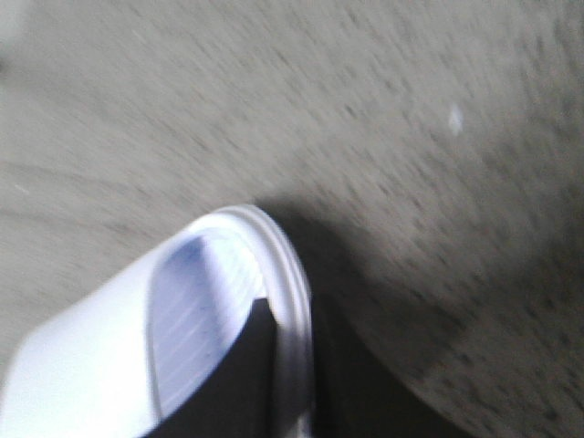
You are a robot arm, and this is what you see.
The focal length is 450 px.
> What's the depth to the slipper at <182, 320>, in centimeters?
16.6 centimeters
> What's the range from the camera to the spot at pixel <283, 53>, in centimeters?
19.2 centimeters
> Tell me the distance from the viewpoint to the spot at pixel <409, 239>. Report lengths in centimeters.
14.4 centimeters
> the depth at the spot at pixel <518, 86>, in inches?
5.0 inches
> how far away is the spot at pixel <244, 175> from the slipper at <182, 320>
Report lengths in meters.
0.069 meters
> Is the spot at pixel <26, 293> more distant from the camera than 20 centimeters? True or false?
True
